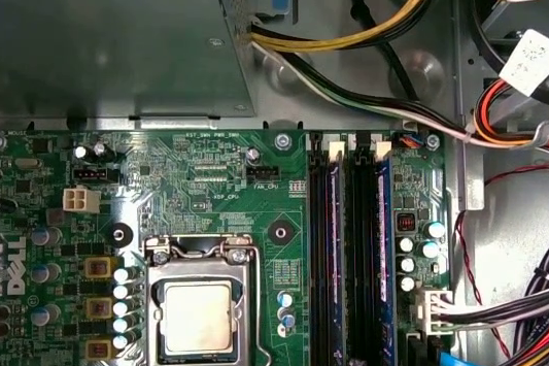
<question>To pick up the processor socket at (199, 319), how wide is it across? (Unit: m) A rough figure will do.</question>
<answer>0.03m, roughly.</answer>
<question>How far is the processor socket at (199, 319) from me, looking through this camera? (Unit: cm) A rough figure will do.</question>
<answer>That's 18cm.</answer>
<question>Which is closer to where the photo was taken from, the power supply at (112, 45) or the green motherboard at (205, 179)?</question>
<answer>It's the power supply.</answer>
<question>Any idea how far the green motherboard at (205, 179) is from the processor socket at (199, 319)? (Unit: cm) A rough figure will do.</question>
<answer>roughly 6cm</answer>
